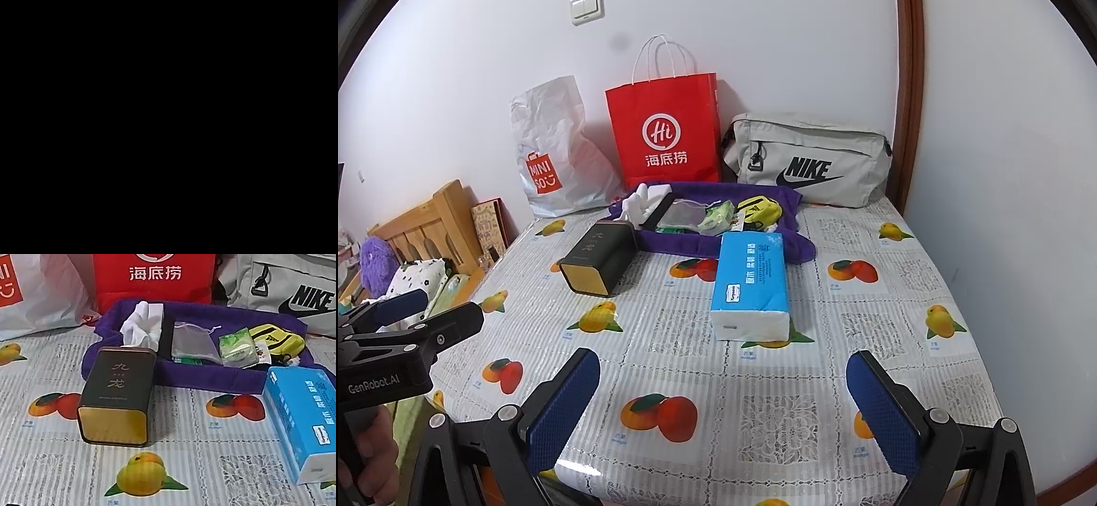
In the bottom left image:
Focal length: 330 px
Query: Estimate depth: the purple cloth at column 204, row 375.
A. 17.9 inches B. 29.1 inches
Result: A.
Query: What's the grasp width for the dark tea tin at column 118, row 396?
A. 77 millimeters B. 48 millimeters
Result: A.
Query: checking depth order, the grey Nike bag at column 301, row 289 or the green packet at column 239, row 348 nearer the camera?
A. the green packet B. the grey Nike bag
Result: A.
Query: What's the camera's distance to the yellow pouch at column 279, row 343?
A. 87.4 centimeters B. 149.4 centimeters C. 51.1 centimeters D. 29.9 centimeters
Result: C.
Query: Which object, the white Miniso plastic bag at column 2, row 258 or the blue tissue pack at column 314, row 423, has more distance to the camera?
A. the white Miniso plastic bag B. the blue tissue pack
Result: A.
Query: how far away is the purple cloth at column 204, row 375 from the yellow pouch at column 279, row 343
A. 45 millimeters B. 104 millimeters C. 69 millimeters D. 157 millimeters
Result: D.
